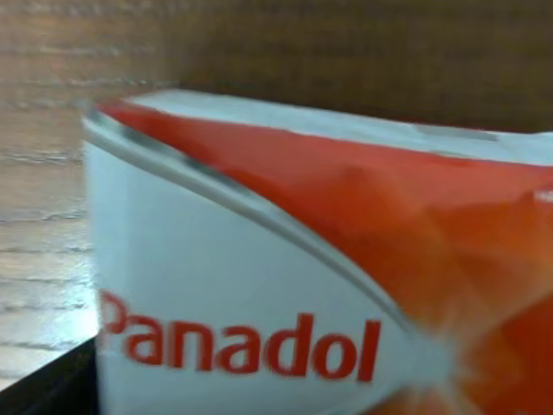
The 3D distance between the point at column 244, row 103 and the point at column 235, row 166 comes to 30 millimeters.
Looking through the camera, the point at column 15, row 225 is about 100 millimeters away.
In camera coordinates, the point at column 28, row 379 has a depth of 75 millimeters.
